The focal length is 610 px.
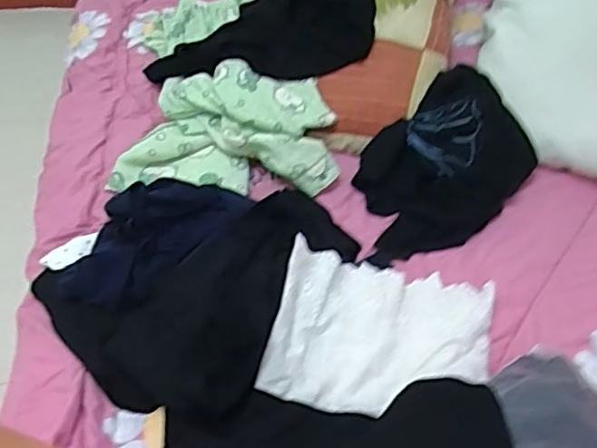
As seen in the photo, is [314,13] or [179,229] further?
[314,13]

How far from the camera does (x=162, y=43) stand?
43.39 inches

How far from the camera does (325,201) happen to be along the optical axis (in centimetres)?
93.9

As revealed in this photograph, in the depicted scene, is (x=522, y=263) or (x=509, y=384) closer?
(x=509, y=384)

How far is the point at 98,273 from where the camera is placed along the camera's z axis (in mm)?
810

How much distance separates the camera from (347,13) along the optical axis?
0.972m

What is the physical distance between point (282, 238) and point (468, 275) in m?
0.280

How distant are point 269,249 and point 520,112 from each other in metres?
0.469

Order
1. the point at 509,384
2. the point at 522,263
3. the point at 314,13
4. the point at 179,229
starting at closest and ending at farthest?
the point at 509,384 < the point at 179,229 < the point at 522,263 < the point at 314,13

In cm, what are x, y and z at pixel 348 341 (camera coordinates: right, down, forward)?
(6.4, 14.9, 77.5)

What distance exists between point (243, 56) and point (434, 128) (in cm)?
32.1

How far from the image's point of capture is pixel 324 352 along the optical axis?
29.91 inches

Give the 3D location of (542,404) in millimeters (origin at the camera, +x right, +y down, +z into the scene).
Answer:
(268, 199, 674)

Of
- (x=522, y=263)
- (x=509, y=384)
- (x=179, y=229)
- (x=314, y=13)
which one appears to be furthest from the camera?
(x=314, y=13)

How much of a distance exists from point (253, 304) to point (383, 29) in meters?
0.512

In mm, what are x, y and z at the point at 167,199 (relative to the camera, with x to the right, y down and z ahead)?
(-175, -33, 818)

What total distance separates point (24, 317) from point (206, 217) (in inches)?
10.94

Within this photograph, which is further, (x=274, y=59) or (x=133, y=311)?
(x=274, y=59)

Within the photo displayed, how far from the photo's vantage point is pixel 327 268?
808 millimetres

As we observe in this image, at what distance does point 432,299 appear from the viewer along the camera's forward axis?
84.1 centimetres

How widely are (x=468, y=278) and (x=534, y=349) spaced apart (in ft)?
0.436

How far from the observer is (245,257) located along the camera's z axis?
0.761 metres

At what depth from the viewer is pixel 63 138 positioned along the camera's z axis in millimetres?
1010
